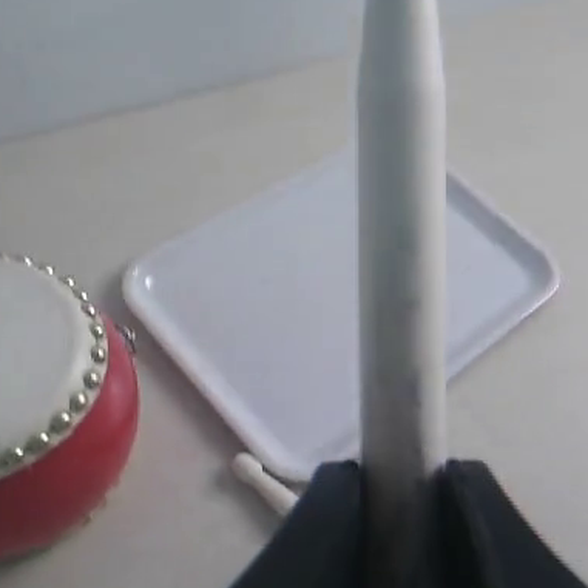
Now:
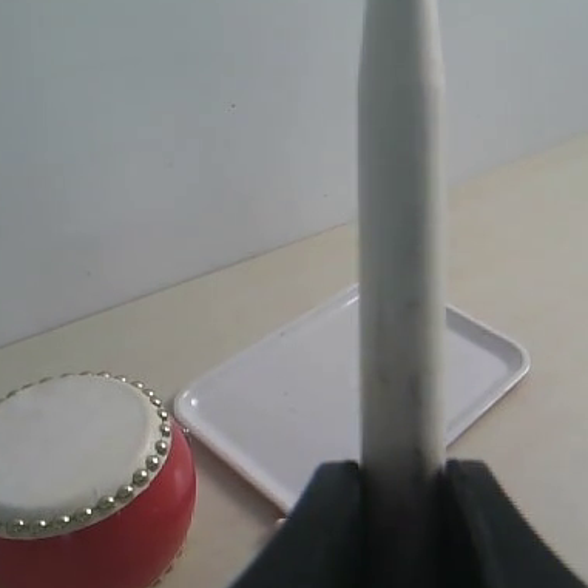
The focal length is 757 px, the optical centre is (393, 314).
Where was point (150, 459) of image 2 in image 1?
[77, 394]
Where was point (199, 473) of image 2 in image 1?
[144, 378]
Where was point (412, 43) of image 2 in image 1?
moved
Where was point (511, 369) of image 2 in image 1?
[536, 284]
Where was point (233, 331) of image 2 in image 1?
[205, 188]
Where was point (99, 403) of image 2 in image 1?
[14, 305]
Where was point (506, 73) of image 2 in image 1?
out of view
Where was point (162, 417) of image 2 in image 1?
[97, 334]
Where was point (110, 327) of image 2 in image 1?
[50, 162]
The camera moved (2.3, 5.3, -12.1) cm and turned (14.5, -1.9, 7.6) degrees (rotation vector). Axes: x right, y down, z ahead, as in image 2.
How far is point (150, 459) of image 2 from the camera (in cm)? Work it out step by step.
In image 1: (77, 394)
Lens distortion: small
Corrected for the turn = (77, 394) rotated by (-14.5, 1.9, -7.6) degrees = (113, 638)
Parallax in y = 638 - 459 = 179 px
Pixels from centre = 638 - 314 = 324 px
Depth = (focal length * move down - pixels from centre * move ahead) / parallax = (757 * 5.3 - 324 * (-12.1)) / 179 = (4012.1 - (-3920.4)) / 179 = 7932.5 / 179 = 44.3 cm
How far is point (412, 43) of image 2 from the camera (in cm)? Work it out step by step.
In image 1: it moved, so can't triangulate
Estimated depth: about 10.3 cm
